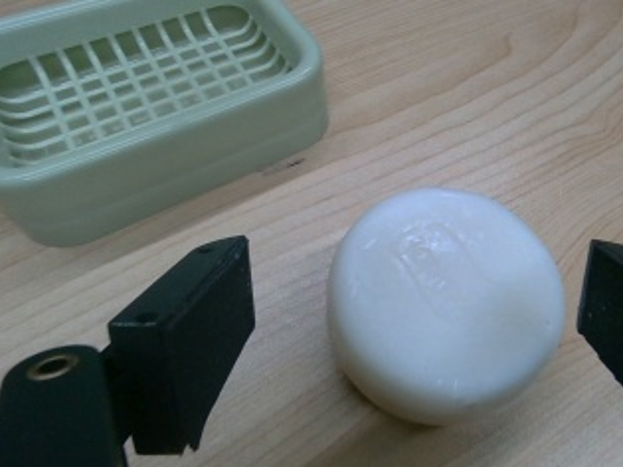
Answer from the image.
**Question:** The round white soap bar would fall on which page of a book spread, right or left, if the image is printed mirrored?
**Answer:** left

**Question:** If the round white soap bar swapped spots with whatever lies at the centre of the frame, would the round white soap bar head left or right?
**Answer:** left

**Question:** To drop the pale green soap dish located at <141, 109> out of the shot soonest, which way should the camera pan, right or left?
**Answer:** right

